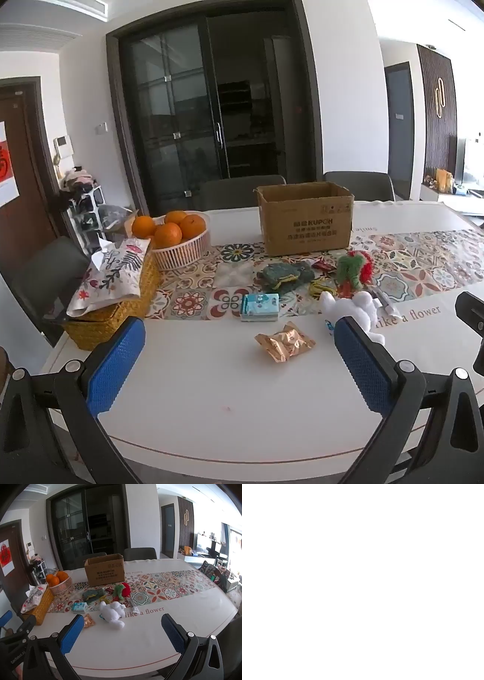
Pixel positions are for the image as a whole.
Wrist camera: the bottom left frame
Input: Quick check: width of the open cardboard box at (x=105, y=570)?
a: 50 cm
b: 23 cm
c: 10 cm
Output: b
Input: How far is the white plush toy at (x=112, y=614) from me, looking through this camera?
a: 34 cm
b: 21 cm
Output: a
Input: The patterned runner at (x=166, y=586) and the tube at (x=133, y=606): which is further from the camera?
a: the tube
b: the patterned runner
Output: b
